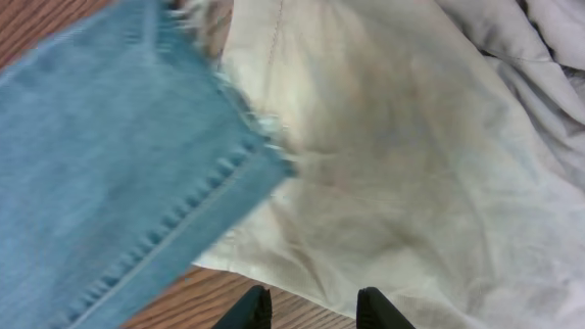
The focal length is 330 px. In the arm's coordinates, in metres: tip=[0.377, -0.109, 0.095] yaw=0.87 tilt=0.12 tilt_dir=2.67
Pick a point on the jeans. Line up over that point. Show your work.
Jeans: pixel (135, 163)
Where the gripper would land: (318, 192)
Error right in the image ≈ -0.106 m
Error up in the image ≈ 0.014 m
Image right, in the arm's axes = (cos(yaw), sin(yaw)) = (cos(0.87), sin(0.87)) = (0.645, 0.764)
Image up, in the arm's axes = (-sin(yaw), cos(yaw)) = (-0.764, 0.645)
Move = error right × image right + error up × image up = -0.106 × (0.645, 0.764) + 0.014 × (-0.764, 0.645) = (-0.079, -0.072) m
Target = tip + move = (0.377, -0.109) + (-0.079, -0.072) = (0.298, -0.181) m
Distance to move = √((-0.079)² + (-0.072)²) = 0.107 m
Lined up before the move (within 0.02 m)? 0.107 ≥ 0.02, so no
